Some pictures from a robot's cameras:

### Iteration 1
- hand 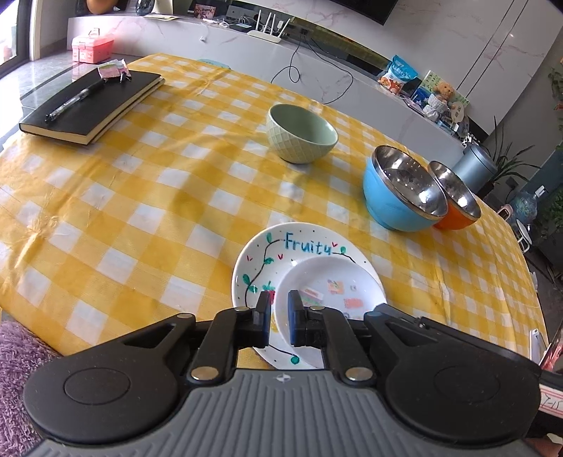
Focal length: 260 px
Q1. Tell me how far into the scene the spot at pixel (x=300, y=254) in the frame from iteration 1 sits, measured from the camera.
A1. Approximately 0.243m.


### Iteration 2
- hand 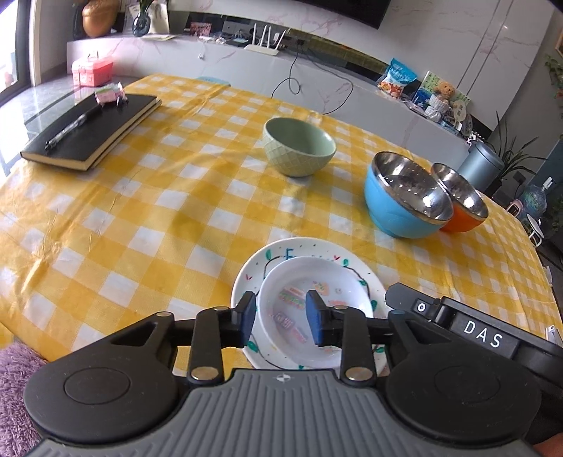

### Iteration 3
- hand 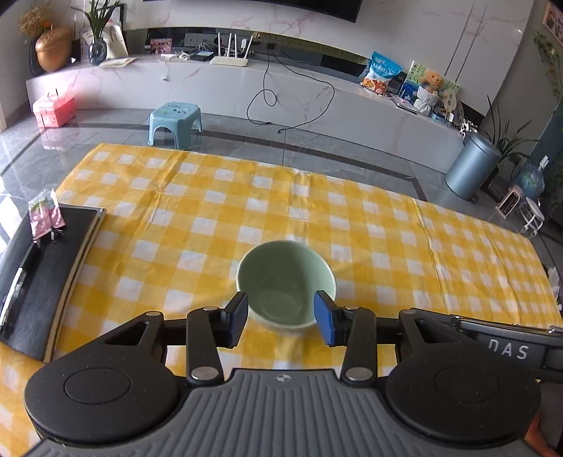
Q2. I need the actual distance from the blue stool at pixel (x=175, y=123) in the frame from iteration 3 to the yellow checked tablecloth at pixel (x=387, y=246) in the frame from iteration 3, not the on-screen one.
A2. Approximately 0.996m.

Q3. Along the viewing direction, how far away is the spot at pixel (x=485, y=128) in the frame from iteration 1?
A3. Approximately 1.465m.


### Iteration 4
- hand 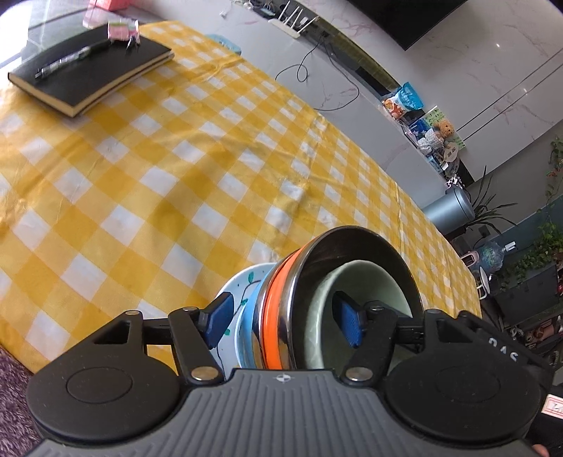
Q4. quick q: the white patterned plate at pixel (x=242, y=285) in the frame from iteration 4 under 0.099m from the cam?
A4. No.

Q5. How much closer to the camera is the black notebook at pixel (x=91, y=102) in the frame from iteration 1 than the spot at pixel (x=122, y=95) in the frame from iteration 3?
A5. 0.948m.

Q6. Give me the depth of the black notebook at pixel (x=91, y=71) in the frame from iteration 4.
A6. Approximately 0.196m.

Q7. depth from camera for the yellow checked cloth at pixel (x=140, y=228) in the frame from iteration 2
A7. Approximately 0.229m.

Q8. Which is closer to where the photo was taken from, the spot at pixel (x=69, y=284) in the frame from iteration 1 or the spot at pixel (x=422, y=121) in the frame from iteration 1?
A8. The spot at pixel (x=69, y=284) in the frame from iteration 1.

